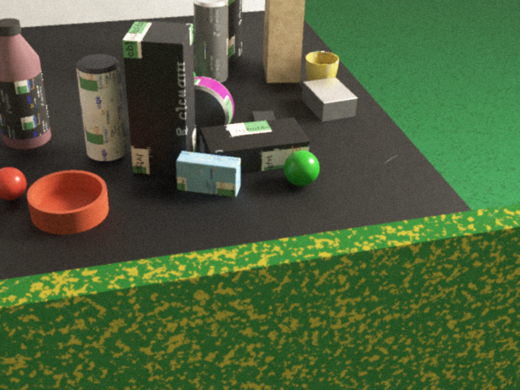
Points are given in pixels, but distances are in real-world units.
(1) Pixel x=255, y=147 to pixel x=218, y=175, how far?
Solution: 72mm
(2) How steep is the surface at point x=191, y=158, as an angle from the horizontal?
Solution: 1 degree
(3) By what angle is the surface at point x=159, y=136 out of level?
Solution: 90 degrees
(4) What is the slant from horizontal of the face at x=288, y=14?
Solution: 90 degrees
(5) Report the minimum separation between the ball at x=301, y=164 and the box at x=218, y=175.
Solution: 56mm
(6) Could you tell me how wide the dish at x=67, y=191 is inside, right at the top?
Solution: 81mm
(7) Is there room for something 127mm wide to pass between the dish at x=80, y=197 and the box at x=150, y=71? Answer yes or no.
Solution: no
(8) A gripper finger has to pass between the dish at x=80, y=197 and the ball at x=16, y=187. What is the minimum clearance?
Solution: 17mm
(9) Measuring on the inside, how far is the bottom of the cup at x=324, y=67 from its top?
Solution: 44mm
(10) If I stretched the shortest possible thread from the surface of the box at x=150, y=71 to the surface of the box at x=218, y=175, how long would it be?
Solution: 6mm
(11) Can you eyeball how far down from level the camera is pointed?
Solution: 34 degrees
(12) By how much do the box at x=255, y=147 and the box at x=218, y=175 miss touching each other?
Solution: 12mm
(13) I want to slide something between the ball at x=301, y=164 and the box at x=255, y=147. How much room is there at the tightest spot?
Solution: 16mm
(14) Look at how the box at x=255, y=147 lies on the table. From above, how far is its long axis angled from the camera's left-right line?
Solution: 16 degrees
